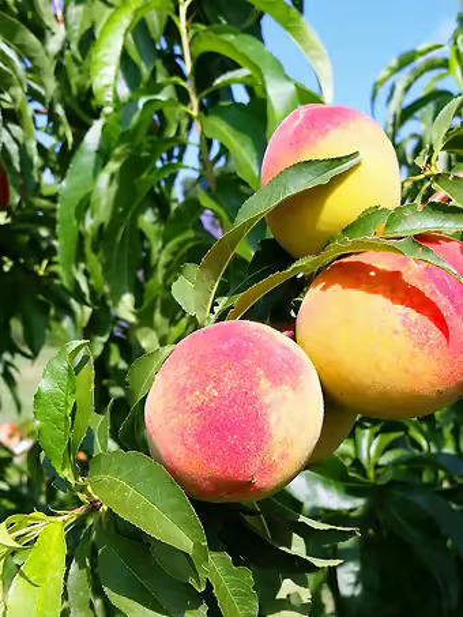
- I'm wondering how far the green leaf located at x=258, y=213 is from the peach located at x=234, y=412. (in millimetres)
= 85
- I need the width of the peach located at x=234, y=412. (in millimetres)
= 71
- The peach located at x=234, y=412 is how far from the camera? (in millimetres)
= 432
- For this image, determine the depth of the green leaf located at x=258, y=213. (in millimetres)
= 464
